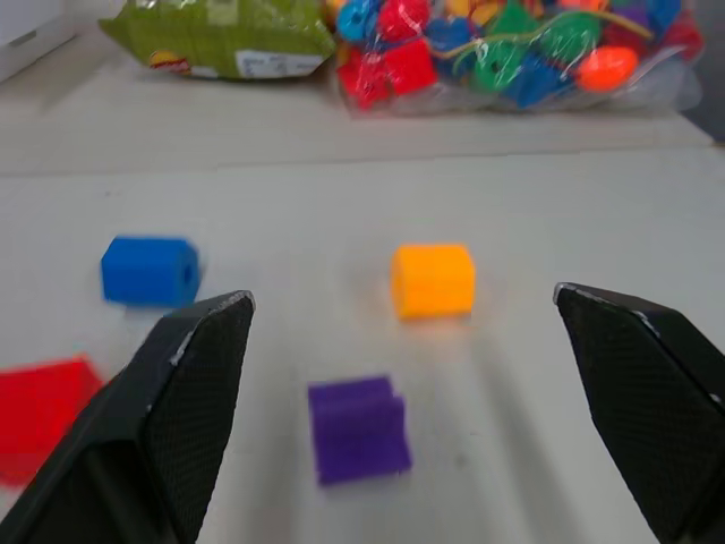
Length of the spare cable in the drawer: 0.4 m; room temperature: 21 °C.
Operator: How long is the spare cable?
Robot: The spare cable is 0.4 m long.
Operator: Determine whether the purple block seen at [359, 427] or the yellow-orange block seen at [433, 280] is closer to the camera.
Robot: The purple block
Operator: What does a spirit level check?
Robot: Whether a surface is level or plumb
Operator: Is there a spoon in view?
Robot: No, there is no spoon in view.
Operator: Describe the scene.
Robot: Several brightly coloured pieces sit on a pale surface, with two black gripper fingers reaching in from the sides. Behind them are a green packet and a clear bag full of colourful pieces.
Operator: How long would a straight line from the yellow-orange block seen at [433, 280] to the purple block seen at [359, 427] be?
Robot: 68 millimetres
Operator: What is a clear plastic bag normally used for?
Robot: Holding and storing things
